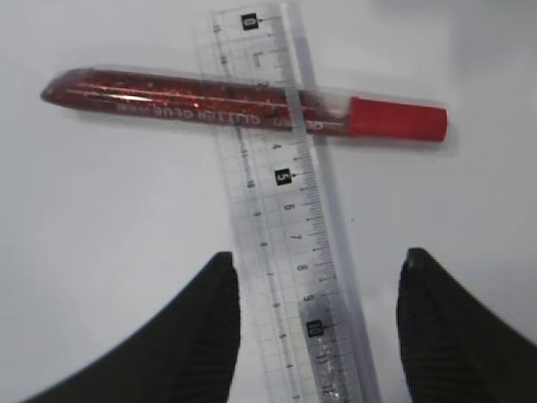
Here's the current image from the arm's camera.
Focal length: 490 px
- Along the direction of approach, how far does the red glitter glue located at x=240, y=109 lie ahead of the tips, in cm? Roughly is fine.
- Approx. 5cm.
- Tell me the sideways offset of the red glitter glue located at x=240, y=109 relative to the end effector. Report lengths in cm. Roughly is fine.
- It's 2cm left.
